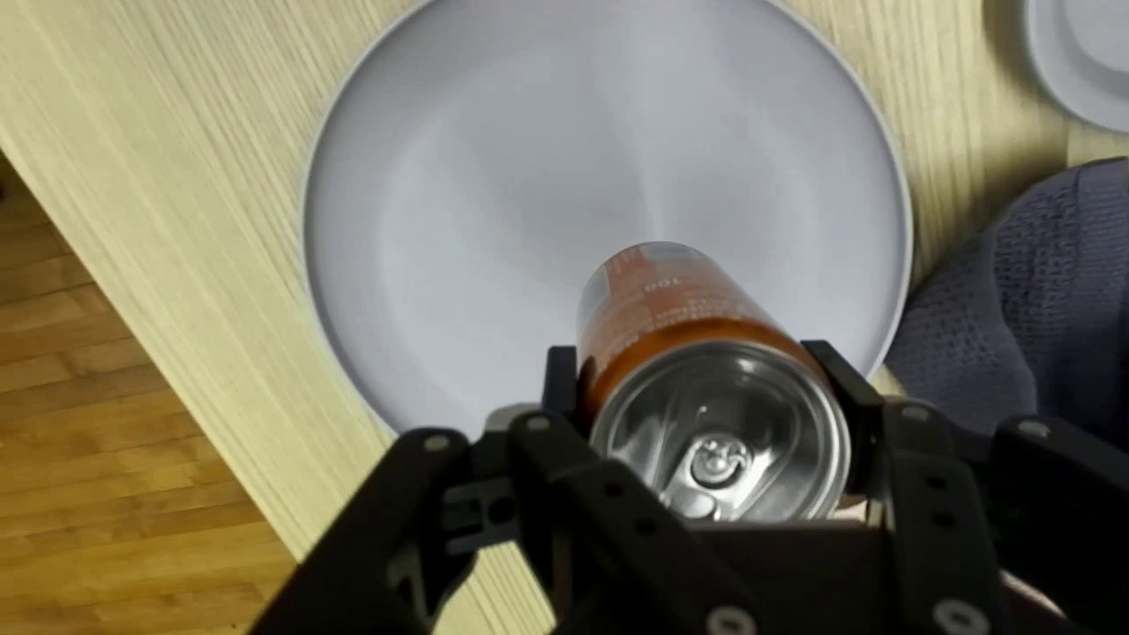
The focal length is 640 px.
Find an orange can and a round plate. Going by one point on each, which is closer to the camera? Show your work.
Orange can: pixel (711, 408), depth ≈ 13.7 cm
Round plate: pixel (554, 130), depth ≈ 27.0 cm
Comparison: 13.7 < 27.0
Closer to the camera: orange can
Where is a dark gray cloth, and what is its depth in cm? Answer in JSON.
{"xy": [1009, 347], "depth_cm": 23.2}
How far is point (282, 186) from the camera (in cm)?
29.3
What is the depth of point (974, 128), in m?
0.259
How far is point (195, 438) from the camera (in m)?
1.310
